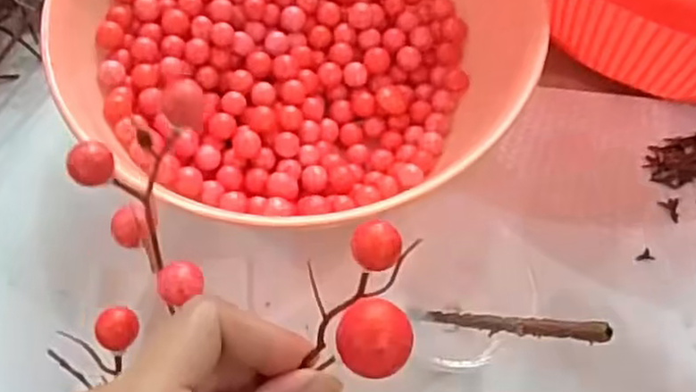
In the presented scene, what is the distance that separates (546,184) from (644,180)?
0.054 meters

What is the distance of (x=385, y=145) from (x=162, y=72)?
0.129 m

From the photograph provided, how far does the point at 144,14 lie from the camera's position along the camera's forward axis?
379 mm

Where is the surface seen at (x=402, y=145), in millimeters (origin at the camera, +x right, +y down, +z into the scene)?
(30, -29, 388)

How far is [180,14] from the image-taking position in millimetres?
382

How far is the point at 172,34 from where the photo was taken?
0.380 metres

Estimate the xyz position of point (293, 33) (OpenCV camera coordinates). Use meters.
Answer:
(-0.033, -0.096, 0.403)

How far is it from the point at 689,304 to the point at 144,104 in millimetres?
301

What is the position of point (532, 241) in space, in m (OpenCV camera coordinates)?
(0.100, 0.024, 0.377)

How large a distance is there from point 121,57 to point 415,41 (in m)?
0.168

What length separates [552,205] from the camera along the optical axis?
386 millimetres

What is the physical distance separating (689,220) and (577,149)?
6.9 cm

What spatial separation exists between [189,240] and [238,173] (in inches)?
1.69

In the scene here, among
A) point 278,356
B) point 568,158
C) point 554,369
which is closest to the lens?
point 278,356

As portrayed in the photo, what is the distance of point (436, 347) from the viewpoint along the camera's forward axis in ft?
1.125

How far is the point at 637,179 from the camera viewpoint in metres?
0.391

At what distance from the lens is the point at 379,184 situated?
36.3 centimetres

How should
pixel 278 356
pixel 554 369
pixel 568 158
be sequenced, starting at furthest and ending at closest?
pixel 568 158 > pixel 554 369 > pixel 278 356

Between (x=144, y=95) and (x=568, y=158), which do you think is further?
(x=568, y=158)

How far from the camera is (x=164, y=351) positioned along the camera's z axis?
18.0 cm

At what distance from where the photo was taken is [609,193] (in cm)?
38.8

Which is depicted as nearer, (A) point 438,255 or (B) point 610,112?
(A) point 438,255

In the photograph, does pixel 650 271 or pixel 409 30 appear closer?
pixel 650 271
